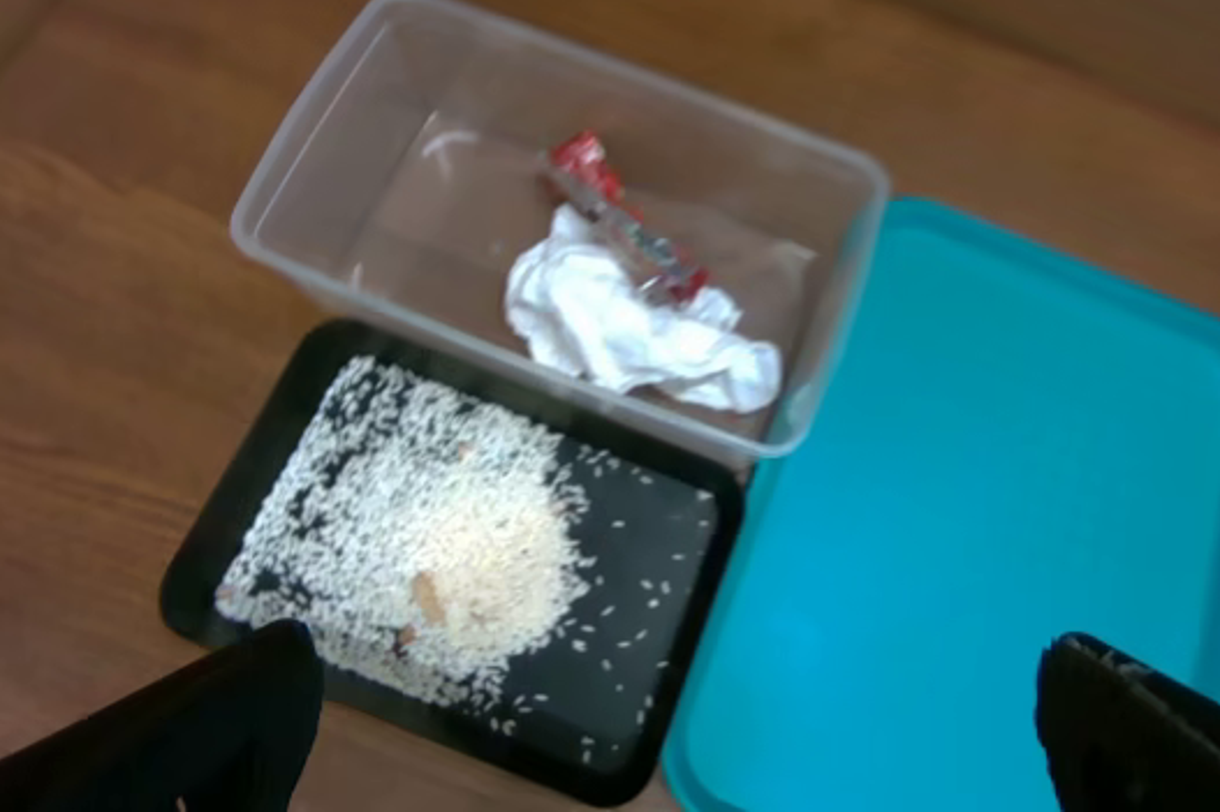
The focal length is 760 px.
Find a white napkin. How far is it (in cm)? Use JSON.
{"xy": [621, 341], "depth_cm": 43.0}
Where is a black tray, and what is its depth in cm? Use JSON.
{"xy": [651, 491], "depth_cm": 45.5}
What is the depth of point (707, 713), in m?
0.421
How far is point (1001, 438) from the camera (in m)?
0.486
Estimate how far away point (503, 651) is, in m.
0.420
